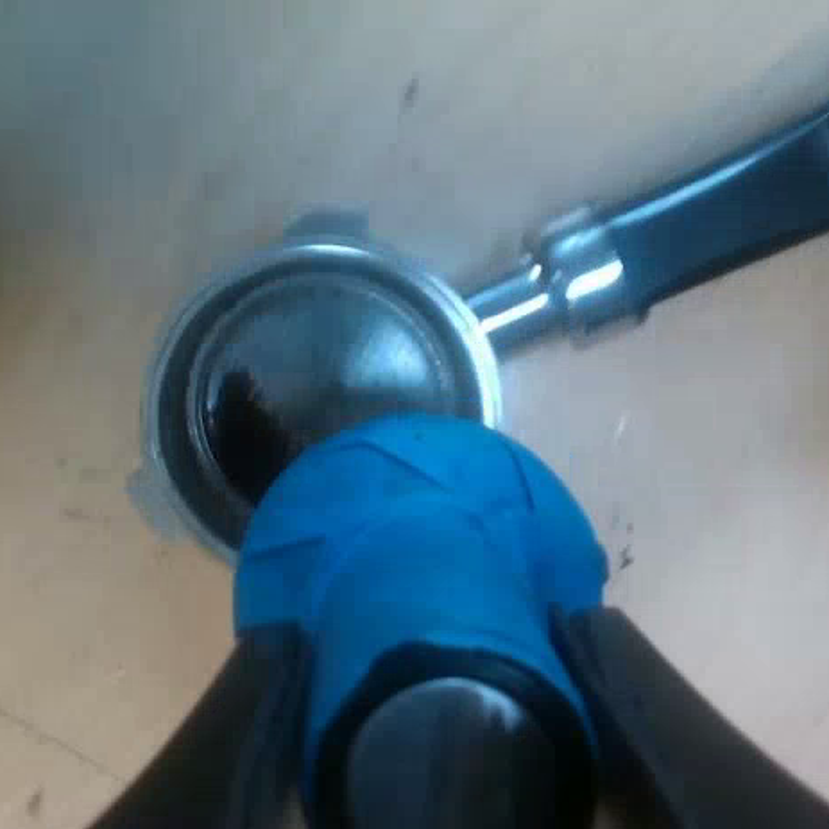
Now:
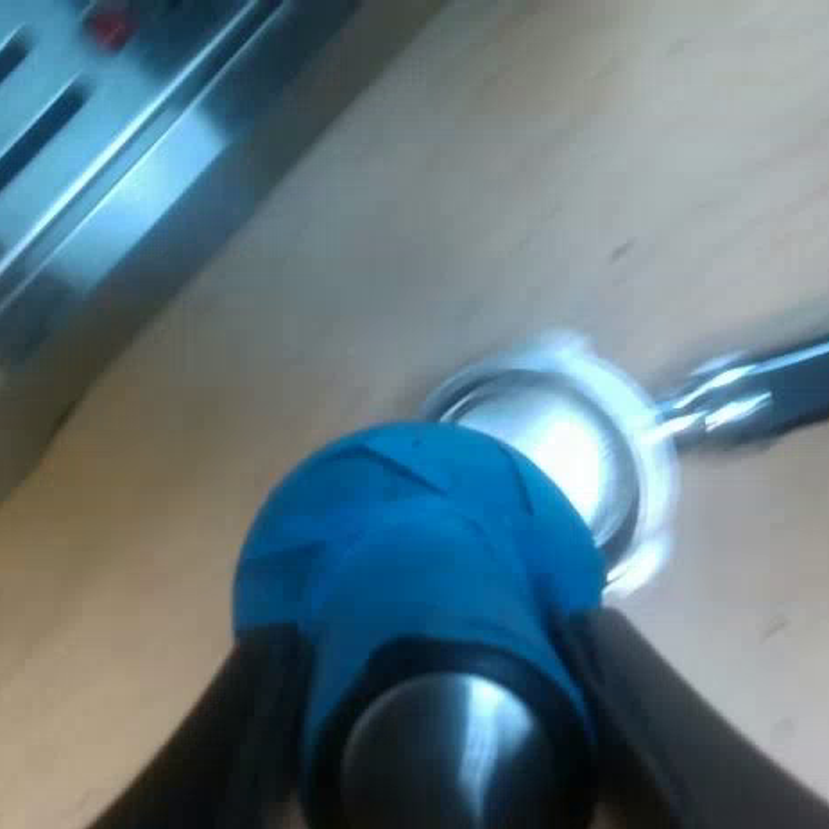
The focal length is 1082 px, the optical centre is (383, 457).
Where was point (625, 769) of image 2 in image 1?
on the gripper
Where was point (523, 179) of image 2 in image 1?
[270, 1]
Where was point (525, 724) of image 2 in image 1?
moved
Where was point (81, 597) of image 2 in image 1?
out of view
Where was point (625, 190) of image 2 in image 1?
[409, 5]
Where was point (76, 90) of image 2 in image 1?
out of view
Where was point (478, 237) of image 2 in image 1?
[218, 88]
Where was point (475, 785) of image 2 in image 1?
moved
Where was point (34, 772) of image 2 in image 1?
out of view
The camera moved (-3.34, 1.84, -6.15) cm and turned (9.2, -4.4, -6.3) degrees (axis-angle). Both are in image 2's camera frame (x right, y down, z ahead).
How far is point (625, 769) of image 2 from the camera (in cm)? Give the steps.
In image 1: it moves with the camera, so can't triangulate
Depth by eye: about 8.4 cm
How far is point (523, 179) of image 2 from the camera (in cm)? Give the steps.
In image 1: (270, 1)
Lens distortion: small
Without the rotation = (270, 1) rotated by (-9.2, 4.4, 6.3) degrees = (396, 191)
Parallax in x = 396 - 523 = -127 px
Pixels from centre = 396 - 383 = 13 px
Depth = (focal length * move right - pixels from centre * move ahead) / parallax = (1082 * (-3.34) - 13 * (-6.15)) / (-127) = (-3613.88 - (-79.95)) / (-127) = -3533.93 / (-127) = 27.8 cm
